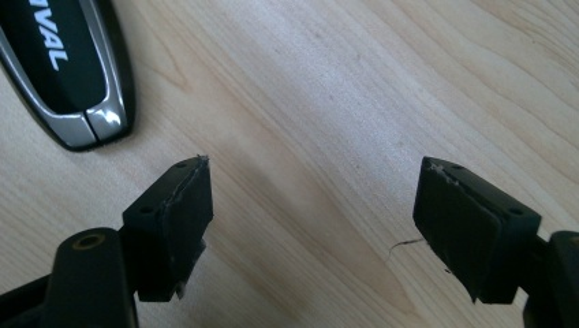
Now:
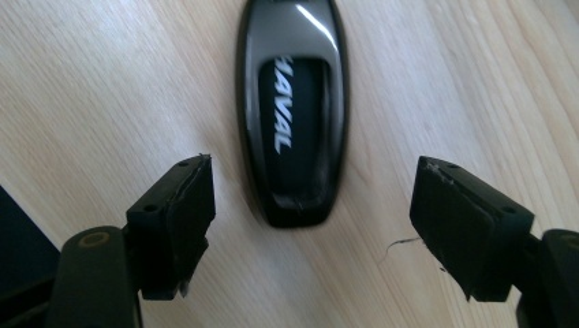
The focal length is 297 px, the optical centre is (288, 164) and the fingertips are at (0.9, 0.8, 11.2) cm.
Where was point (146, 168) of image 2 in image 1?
out of view
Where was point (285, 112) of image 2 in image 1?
[49, 24]
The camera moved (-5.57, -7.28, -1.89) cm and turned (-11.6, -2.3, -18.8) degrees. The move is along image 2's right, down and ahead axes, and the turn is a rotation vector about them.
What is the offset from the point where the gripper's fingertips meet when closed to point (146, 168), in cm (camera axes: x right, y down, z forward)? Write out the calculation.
In image 1: out of view, so can't triangulate
Estimated depth ≈ 12.3 cm
Right of the camera = (x − centre x) × depth ÷ focal length = (146 − 288) × 12.3 ÷ 297 = -5.9 cm
Down from the camera = (y − centre y) × depth ÷ focal length = (168 − 164) × 12.3 ÷ 297 = 0.2 cm
Offset = (right, down, depth) − fingertips = (-5.9, 0.2, 12.3) − (0.9, 0.8, 11.2) = (-6.8, -0.6, 1.1) cm
Would the fingertips close on that exact spot? no
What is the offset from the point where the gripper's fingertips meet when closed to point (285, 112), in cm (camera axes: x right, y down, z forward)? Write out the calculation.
In image 1: (49, 24)
Lens distortion: small
With the camera's turn undone = (49, 24) rotated by (11.6, 2.3, 18.8) degrees = (107, -133)
Shift in y = -133 − 112 = -245 px
Pixels from centre = -133 − 164 = -297 px
Depth = (focal length × move down − pixels from centre × move ahead) ÷ shift = (297 × (-7.28) − (-297) × (-1.89)) ÷ (-245) = (-2162.16 − 561.33) ÷ (-245) = -2723.49 ÷ (-245) = 11.1 cm
Right of the camera = (x − centre x) × depth ÷ focal length = (285 − 288) × 11.1 ÷ 297 = -0.1 cm
Down from the camera = (y − centre y) × depth ÷ focal length = (112 − 164) × 11.1 ÷ 297 = -1.9 cm
Offset = (right, down, depth) − fingertips = (-0.1, -1.9, 11.1) − (0.9, 0.8, 11.2) = (-1.0, -2.7, -0.1) cm
Would the fingertips close on that exact spot? no
